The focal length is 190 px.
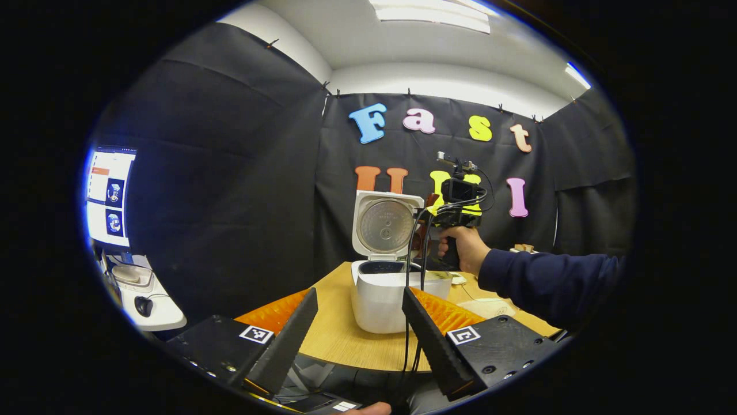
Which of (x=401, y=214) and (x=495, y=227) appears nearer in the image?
(x=401, y=214)

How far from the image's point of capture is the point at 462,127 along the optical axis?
1.013m

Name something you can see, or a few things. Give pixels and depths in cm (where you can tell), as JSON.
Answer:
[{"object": "monitor", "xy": [109, 196]}, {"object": "white rice cooker", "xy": [380, 297], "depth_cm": 30.6}, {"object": "round wooden table", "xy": [334, 340], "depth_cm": 29.5}, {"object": "mouse", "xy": [144, 305]}]

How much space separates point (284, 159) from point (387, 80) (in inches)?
62.20

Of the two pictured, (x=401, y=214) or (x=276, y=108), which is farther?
(x=276, y=108)

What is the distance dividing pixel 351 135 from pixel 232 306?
129.8cm

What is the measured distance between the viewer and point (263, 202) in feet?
2.468

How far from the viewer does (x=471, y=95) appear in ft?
3.624

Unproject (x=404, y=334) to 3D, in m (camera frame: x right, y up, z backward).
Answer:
(0.087, -0.331, -0.331)

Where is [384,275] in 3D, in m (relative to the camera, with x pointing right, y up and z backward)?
(0.034, -0.148, -0.340)

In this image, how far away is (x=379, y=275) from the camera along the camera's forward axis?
0.339 meters

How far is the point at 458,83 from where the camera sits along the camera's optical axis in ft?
3.891

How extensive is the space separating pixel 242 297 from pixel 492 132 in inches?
73.28

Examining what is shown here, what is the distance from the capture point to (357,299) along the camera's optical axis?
1.108 feet

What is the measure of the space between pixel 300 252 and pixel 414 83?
78.94 inches

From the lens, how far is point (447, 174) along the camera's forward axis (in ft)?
3.335

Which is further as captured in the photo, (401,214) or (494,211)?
(494,211)

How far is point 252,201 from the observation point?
0.699 metres
